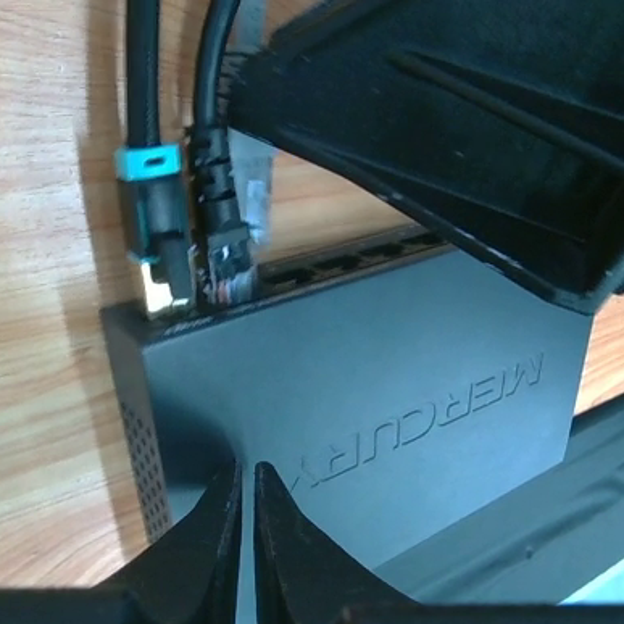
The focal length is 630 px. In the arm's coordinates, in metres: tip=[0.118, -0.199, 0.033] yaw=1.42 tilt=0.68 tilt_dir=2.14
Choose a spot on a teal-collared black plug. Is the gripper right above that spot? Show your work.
Teal-collared black plug: pixel (152, 186)
Where the gripper would land: (195, 431)
Offset right in the picture ≈ -0.015 m
Offset up in the picture ≈ 0.065 m
Picture right, in the arm's axes = (cos(yaw), sin(yaw)) = (cos(1.42), sin(1.42)) = (0.150, 0.989)
Picture up, in the arm's axes = (-sin(yaw), cos(yaw)) = (-0.989, 0.150)
Move = offset right × picture right + offset up × picture up = -0.015 × (0.150, 0.989) + 0.065 × (-0.989, 0.150) = (-0.067, -0.005) m
Goal = tip + move = (0.118, -0.199) + (-0.067, -0.005) = (0.051, -0.204) m
Distance to move = √((-0.067)² + (-0.005)²) = 0.067 m
Lined up (within 0.02 m)? 0.067 ≥ 0.02, so no
